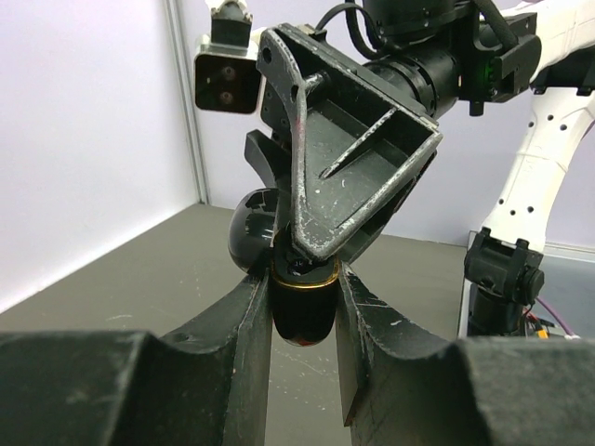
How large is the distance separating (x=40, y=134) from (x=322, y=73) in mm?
697

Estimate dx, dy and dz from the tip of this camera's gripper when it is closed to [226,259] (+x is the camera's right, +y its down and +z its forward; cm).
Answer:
(-15.6, 5.5, 59.2)

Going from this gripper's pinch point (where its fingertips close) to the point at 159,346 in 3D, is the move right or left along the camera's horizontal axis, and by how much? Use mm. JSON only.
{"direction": "left", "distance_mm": 17}

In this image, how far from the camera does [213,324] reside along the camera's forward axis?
84 millimetres

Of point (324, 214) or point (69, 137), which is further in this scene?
point (69, 137)

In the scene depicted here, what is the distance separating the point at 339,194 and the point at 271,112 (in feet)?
0.331

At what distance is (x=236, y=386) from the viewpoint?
0.066 meters

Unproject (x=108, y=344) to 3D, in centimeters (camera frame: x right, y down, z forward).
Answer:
(-1.8, 1.1, 3.4)

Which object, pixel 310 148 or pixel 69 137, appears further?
pixel 69 137

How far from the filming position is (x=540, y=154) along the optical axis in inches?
16.99

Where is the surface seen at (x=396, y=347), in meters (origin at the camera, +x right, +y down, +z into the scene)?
(0.017, 0.023, 0.066)

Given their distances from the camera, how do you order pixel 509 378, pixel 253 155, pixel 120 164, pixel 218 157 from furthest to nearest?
pixel 218 157 > pixel 120 164 > pixel 253 155 > pixel 509 378

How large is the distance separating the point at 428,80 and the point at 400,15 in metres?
0.041

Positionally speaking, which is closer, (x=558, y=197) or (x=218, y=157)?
(x=558, y=197)

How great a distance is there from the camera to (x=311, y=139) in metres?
0.153

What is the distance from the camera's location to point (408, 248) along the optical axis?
0.759 metres

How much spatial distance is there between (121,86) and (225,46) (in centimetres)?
69.7

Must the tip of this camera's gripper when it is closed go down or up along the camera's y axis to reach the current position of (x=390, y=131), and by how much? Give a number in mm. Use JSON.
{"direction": "up", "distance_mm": 60}

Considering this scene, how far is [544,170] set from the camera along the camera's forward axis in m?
0.429

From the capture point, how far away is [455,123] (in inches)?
28.05

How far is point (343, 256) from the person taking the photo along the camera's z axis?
18.1 cm

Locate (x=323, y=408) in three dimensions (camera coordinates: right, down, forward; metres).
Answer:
(0.026, 0.218, 0.426)

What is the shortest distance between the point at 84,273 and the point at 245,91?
64.6 centimetres

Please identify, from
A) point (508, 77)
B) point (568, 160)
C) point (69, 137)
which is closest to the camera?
point (508, 77)

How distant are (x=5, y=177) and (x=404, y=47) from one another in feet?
2.277

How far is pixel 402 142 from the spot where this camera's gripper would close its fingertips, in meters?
0.070

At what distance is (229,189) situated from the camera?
40.67 inches
